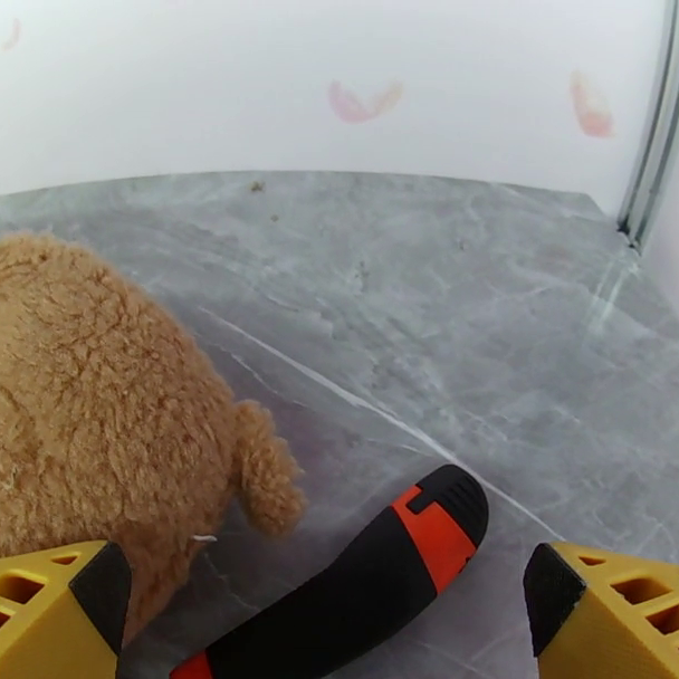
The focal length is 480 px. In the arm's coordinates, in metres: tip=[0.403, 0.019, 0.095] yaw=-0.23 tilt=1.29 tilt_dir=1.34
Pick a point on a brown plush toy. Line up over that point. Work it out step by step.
Brown plush toy: at (46, 411)
Going straight down, the gripper lands at: (328, 633)
Offset right in the image ≈ -0.068 m
Offset up in the image ≈ 0.027 m
Image right, in the arm's axes = (cos(yaw), sin(yaw)) = (cos(-0.23), sin(-0.23)) = (0.974, -0.228)
Image up, in the arm's axes = (-sin(yaw), cos(yaw)) = (0.228, 0.974)
Move = offset right · image right + offset up · image up = -0.068 · (0.974, -0.228) + 0.027 · (0.228, 0.974) = (-0.060, 0.042) m
New position = tip + move = (0.403, 0.019) + (-0.060, 0.042) = (0.343, 0.061) m
Length of the move = √((-0.060)² + 0.042²) = 0.073 m
Lined up already (within 0.02 m)? 0.073 ≥ 0.02, so no
